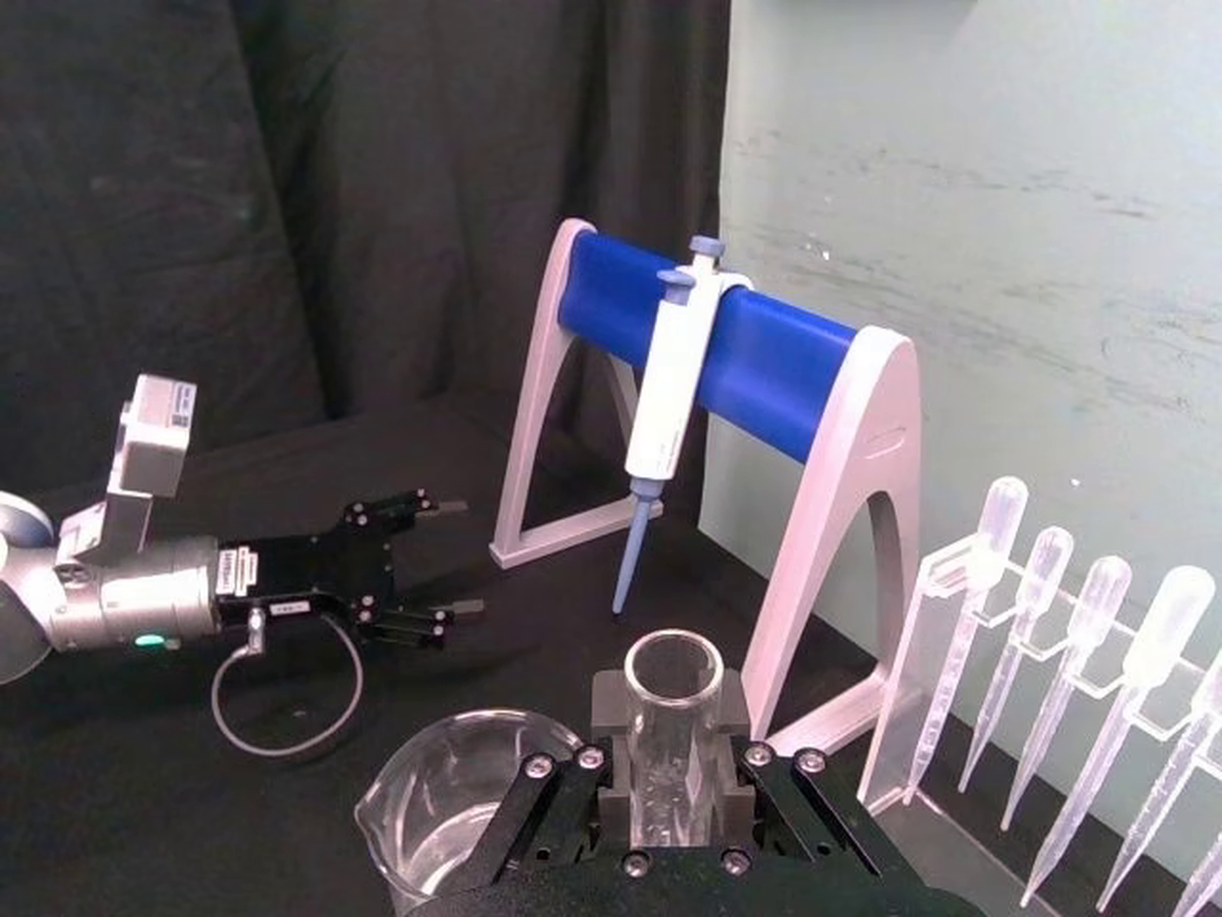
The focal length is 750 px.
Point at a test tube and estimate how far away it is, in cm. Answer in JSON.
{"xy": [673, 667], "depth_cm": 14.8}
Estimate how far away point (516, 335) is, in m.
0.927
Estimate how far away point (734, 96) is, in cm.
87.5
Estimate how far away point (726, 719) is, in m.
0.143
